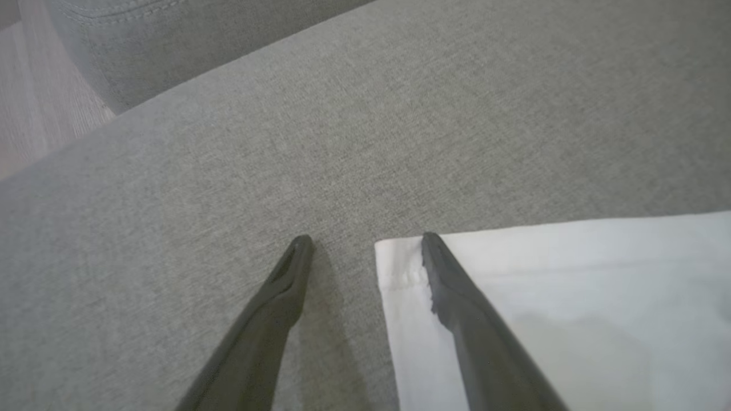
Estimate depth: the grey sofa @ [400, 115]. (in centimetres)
Roughly 11.6 centimetres
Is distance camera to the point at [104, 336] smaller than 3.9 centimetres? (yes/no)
No
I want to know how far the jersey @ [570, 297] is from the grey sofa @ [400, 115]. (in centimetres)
Roughly 9.2 centimetres
